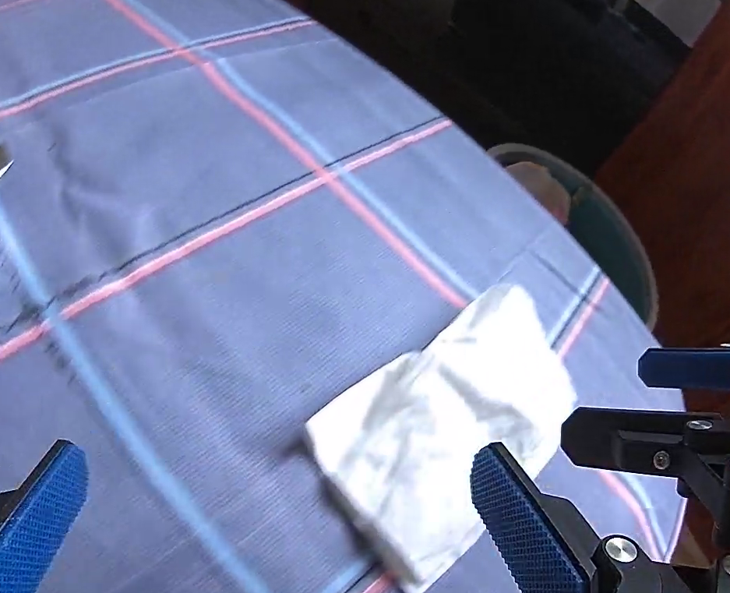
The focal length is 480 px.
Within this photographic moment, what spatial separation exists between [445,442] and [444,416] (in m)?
0.011

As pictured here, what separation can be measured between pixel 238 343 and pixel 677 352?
201mm

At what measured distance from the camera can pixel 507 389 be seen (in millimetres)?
211

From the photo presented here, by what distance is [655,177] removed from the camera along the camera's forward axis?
56.9 cm

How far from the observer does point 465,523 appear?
0.597 feet

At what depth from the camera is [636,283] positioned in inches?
17.93

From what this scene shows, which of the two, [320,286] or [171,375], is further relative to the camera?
[320,286]

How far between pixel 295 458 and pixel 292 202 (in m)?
0.131

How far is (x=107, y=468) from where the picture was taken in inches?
5.71

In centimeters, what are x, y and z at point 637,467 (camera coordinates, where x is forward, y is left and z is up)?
(11.5, -7.9, -4.6)

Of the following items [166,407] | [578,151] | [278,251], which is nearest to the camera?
[166,407]

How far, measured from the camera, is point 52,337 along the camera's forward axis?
0.528ft

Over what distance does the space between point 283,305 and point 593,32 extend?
59.2 cm

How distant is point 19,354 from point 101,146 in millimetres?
124

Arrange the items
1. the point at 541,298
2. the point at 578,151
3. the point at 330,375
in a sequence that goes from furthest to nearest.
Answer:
1. the point at 578,151
2. the point at 541,298
3. the point at 330,375

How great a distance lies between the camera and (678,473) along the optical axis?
0.104 meters

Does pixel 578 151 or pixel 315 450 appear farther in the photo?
pixel 578 151

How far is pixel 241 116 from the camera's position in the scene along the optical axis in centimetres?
26.7

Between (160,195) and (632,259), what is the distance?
467mm

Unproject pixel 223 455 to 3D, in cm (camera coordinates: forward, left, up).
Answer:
(16.5, 5.1, -5.9)

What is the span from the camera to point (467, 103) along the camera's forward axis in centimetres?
71.6

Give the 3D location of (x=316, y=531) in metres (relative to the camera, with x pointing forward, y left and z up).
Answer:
(0.162, 0.015, -0.086)

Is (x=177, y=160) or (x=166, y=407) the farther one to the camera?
(x=177, y=160)
